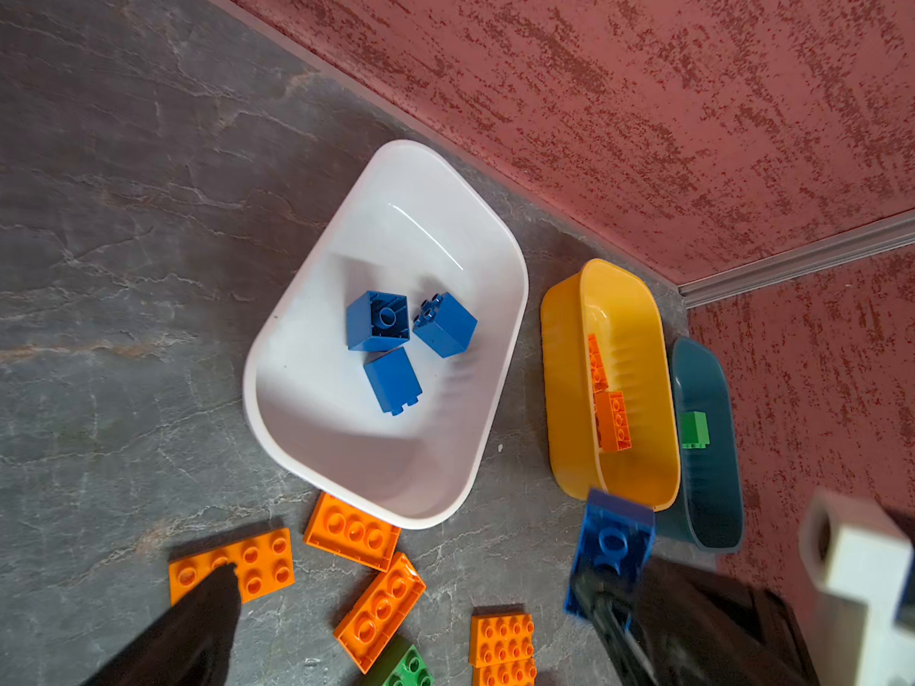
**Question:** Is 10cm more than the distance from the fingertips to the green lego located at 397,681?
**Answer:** no

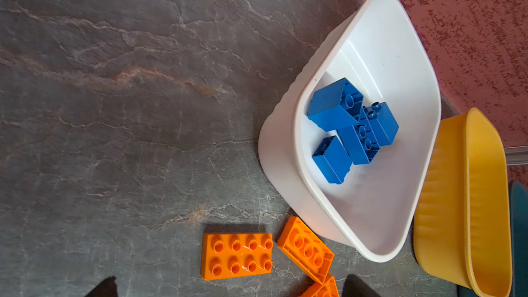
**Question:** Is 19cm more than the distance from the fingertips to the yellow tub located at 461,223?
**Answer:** no

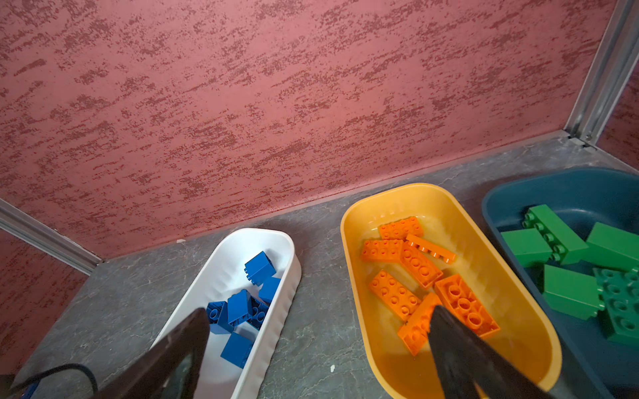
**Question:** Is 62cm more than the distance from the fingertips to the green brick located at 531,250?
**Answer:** yes

